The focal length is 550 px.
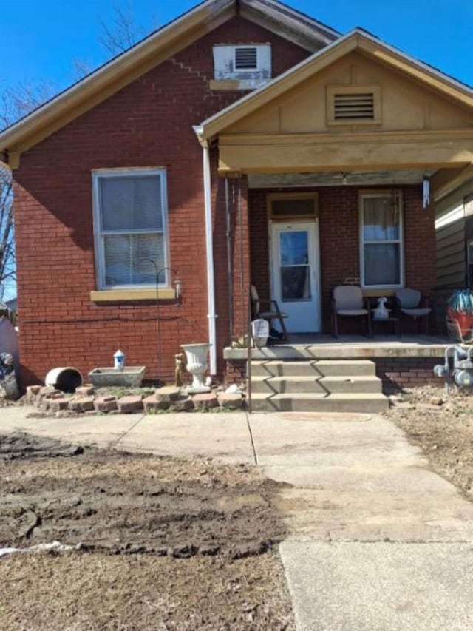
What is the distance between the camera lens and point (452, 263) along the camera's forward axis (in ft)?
43.8

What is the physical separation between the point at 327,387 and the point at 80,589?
16.6ft

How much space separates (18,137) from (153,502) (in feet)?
21.8

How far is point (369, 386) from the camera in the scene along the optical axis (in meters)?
7.36

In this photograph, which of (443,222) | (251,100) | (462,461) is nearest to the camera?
(462,461)

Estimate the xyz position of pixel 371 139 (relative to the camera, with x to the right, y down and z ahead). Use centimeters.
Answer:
(196, -256, 798)

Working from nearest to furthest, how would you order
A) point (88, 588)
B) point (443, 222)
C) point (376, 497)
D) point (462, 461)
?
point (88, 588) → point (376, 497) → point (462, 461) → point (443, 222)

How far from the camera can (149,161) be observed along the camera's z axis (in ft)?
28.2

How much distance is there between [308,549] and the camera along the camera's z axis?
328cm

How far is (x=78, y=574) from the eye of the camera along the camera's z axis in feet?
9.83

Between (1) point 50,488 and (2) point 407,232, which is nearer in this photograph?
(1) point 50,488

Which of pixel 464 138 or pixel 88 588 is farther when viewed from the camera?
pixel 464 138

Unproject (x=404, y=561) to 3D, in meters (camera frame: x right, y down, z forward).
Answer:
(0.96, 1.41, 3.14)

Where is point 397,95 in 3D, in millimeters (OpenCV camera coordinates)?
(2342, -3199, 7996)

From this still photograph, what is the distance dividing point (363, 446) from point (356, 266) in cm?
551

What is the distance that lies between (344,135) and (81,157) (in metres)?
4.08

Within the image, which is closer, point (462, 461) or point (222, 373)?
point (462, 461)

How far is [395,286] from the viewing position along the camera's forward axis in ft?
34.3

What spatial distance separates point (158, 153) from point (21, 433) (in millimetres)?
4709

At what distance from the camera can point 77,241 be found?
8.70 meters

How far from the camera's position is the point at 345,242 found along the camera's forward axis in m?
10.5

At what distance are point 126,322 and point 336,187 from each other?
4.77 meters

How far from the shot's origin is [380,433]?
6020 mm
